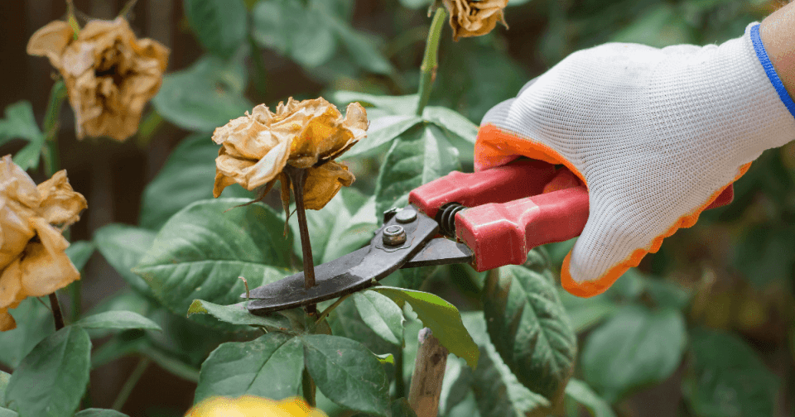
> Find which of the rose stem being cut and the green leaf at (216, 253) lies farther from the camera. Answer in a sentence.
Between the rose stem being cut and the green leaf at (216, 253), the object deeper in the scene is the green leaf.
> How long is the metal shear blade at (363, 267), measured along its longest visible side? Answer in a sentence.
The longest measurement of the metal shear blade at (363, 267) is around 3.4 inches.
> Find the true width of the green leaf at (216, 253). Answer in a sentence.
Measured across, the green leaf at (216, 253) comes to 1.8 inches.
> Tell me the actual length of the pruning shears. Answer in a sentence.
The estimate for the length of the pruning shears is 7.8 inches.
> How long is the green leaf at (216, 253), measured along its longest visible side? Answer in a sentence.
The overall length of the green leaf at (216, 253) works out to 2.6 inches.
